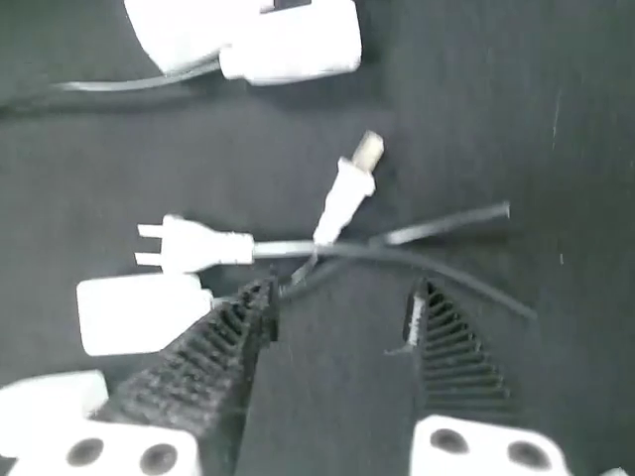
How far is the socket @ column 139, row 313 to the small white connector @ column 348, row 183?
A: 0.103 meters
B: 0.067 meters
A: 0.103 meters
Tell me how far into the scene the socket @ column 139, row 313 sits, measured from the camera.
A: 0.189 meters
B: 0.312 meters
A: 0.189 meters
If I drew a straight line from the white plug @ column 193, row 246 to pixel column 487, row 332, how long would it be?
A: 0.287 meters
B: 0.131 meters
B: 0.131 meters
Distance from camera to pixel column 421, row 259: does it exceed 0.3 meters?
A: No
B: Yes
A: No
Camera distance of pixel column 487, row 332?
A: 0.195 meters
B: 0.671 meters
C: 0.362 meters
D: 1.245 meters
A: 0.195 meters
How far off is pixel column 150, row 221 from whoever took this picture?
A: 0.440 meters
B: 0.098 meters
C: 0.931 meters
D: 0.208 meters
D: 0.208 meters
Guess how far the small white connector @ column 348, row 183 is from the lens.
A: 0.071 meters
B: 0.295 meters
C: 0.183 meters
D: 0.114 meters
C: 0.183 meters
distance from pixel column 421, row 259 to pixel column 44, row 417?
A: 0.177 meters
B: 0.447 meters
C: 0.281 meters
A: 0.177 meters
